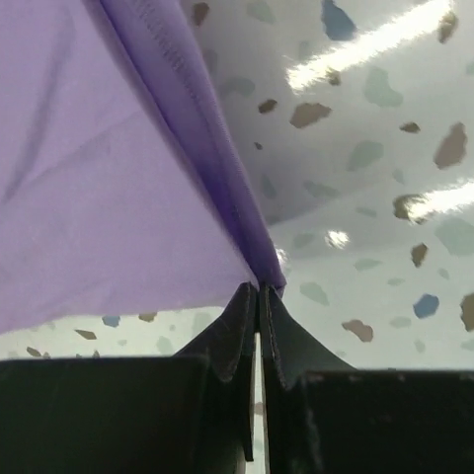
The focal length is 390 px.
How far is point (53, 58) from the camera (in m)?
0.219
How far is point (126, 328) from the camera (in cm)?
28.2
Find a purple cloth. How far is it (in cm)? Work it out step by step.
Position in the image: (79, 211)
Edge pixels: (107, 26), (107, 313)
Size in the image = 313 − 26 = 287 px
True size ≈ 18.5 cm
Distance from the camera = focal length × true size / size in the image = 390 × 18.5 / 287 = 25.1 cm
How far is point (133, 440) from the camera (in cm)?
3.0
